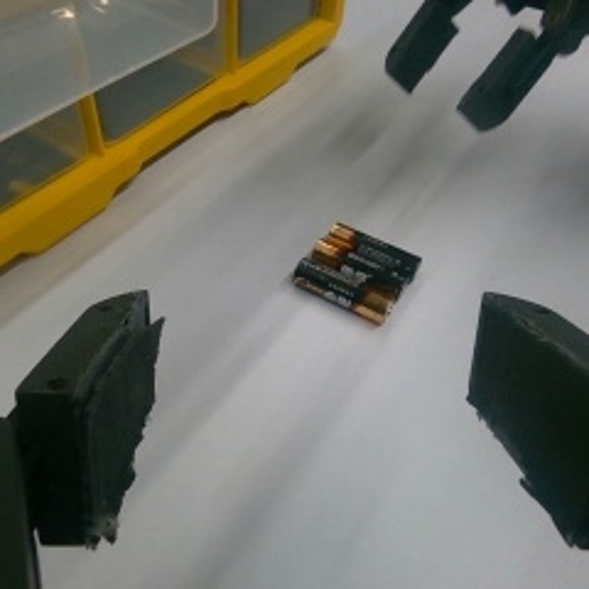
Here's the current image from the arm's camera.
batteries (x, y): (x=359, y=273)
